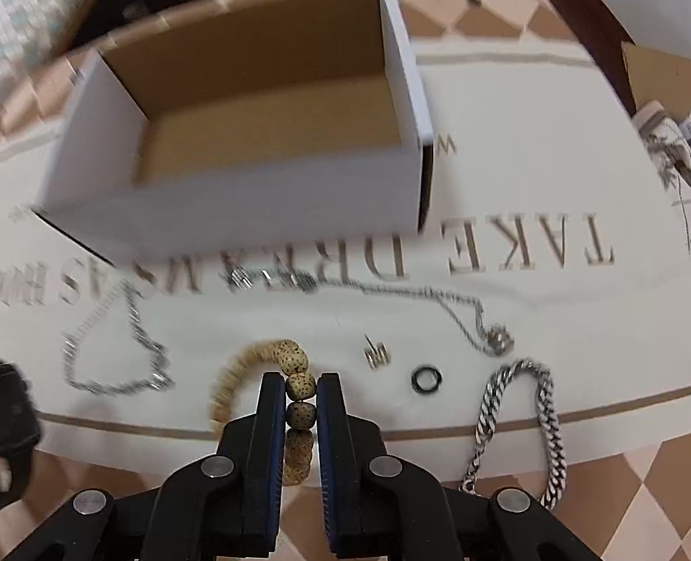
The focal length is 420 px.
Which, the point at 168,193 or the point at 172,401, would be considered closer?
the point at 168,193

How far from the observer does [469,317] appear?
18.9cm

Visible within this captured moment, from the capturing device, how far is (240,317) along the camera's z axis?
0.662ft

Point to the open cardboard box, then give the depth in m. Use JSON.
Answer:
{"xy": [236, 199], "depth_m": 0.165}

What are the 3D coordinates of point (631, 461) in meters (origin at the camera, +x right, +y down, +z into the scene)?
(0.144, 0.088, 0.155)

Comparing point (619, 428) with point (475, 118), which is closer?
point (619, 428)

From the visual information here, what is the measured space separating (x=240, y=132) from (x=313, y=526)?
22.3 cm

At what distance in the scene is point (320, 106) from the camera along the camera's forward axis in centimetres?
23.9

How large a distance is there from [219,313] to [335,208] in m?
0.08

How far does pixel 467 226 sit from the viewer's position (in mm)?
205

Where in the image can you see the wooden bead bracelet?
(249, 367)

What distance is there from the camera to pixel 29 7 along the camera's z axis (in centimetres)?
41.7

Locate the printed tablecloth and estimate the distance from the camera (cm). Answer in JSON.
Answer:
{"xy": [559, 307], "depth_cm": 18.6}

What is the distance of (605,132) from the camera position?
21.7 centimetres

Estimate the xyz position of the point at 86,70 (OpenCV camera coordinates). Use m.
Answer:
(-0.152, -0.128, 0.190)

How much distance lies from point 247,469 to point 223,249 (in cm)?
15.5

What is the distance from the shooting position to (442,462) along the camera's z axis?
169mm

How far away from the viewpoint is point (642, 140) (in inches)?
8.43

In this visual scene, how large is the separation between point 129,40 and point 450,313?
23.9cm

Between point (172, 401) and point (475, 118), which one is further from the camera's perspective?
point (475, 118)
